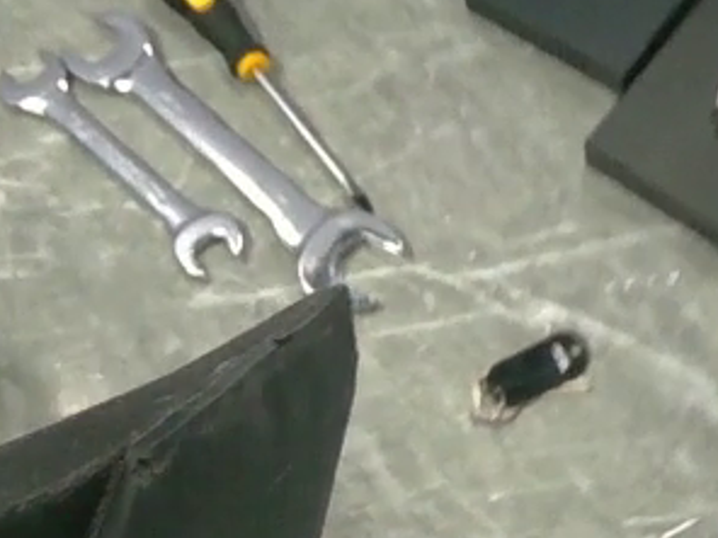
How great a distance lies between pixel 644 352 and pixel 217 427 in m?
0.385

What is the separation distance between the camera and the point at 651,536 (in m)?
0.440

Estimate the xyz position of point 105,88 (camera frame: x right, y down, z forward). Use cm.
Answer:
(-12.5, -9.3, 57.9)

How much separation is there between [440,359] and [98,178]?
0.199 m

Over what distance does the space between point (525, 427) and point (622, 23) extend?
203 mm

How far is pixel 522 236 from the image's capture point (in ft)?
1.649

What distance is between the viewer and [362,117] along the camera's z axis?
0.546 metres

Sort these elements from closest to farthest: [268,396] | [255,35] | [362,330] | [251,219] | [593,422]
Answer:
[268,396], [593,422], [362,330], [251,219], [255,35]

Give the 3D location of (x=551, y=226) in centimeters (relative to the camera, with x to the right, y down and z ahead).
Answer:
(9.2, -2.0, 50.1)

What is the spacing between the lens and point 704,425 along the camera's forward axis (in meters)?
0.451

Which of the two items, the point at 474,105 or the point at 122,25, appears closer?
the point at 474,105

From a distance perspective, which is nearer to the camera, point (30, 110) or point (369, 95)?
point (369, 95)

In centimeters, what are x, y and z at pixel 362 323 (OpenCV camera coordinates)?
(0.4, 2.5, 50.6)

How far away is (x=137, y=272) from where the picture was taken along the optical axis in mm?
541

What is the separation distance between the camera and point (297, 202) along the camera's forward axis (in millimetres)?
528

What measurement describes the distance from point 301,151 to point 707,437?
0.796 ft

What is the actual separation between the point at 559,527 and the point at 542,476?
0.023 meters

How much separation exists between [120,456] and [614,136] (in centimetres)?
41.9

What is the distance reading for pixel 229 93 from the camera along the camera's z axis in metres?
0.568

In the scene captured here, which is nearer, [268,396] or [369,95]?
[268,396]

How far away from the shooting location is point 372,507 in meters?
0.474

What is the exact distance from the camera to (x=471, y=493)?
1.526 feet

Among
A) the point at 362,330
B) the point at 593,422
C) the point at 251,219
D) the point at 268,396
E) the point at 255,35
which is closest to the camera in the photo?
the point at 268,396
